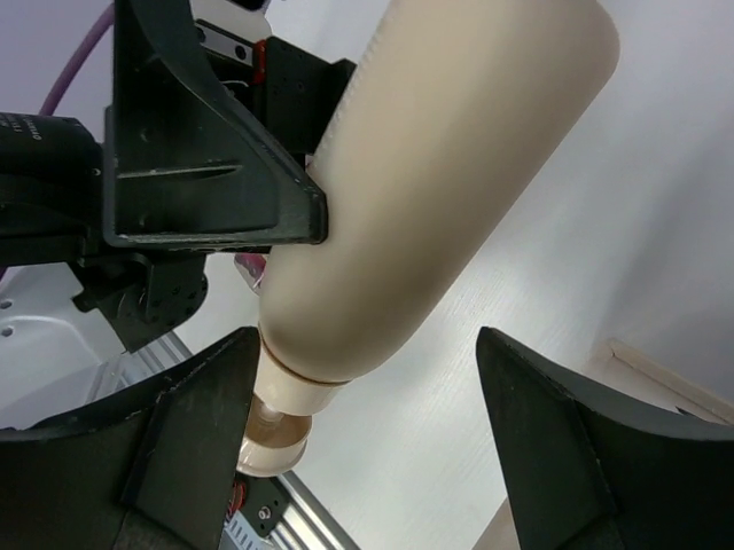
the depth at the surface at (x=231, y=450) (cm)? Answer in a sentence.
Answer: Relative to the camera, the surface at (x=231, y=450) sits at a depth of 12.1 centimeters.
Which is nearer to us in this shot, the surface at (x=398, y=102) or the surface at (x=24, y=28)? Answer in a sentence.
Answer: Looking at the surface at (x=398, y=102) and the surface at (x=24, y=28), what sits nearer the lens is the surface at (x=398, y=102).
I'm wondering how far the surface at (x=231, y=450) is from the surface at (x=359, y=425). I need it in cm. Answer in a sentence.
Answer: The estimated distance from the surface at (x=231, y=450) to the surface at (x=359, y=425) is 36.8 centimeters.
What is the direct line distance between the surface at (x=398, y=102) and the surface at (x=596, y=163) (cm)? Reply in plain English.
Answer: Straight-line distance, the surface at (x=398, y=102) to the surface at (x=596, y=163): 31.8 centimeters.
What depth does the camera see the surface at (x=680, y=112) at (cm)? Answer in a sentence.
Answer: The surface at (x=680, y=112) lies at roughly 33.3 centimeters from the camera.
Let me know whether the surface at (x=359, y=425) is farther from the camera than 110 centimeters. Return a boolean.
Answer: false
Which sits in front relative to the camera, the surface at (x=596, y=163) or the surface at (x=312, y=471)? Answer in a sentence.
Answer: Of the surface at (x=596, y=163) and the surface at (x=312, y=471), nearest the camera position is the surface at (x=596, y=163).
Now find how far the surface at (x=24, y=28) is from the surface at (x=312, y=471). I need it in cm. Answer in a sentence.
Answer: Going straight from the surface at (x=312, y=471) to the surface at (x=24, y=28) covers 54.1 centimeters.
